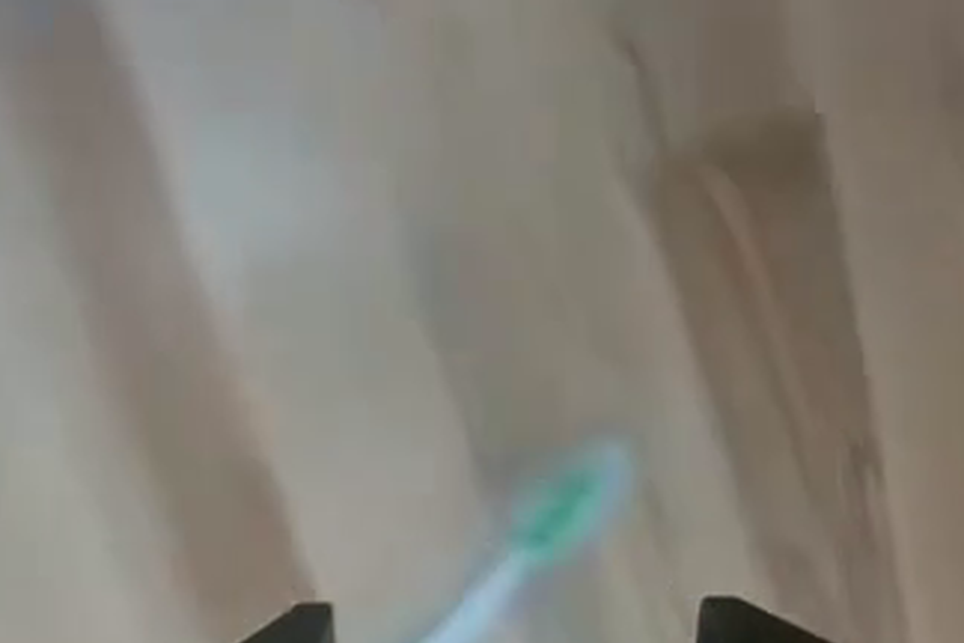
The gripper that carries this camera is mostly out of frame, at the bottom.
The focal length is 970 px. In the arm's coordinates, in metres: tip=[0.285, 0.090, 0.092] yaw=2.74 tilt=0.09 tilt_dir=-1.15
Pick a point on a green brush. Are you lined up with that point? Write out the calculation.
Green brush: pixel (480, 614)
Spot straight below the gripper: (522, 419)
Error right in the image ≈ -0.010 m
Error up in the image ≈ -0.046 m
Image right, in the arm's axes = (cos(yaw), sin(yaw)) = (cos(2.74), sin(2.74)) = (-0.920, 0.391)
Image up, in the arm's axes = (-sin(yaw), cos(yaw)) = (-0.391, -0.920)
Move = error right × image right + error up × image up = -0.010 × (-0.920, 0.391) + (-0.046) × (-0.391, -0.920) = (0.027, 0.038) m
Target = tip + move = (0.285, 0.090) + (0.027, 0.038) = (0.312, 0.128) m
Length of the move = √(0.027² + 0.038²) = 0.047 m
Lined up (within 0.02 m)? 0.047 ≥ 0.02, so no
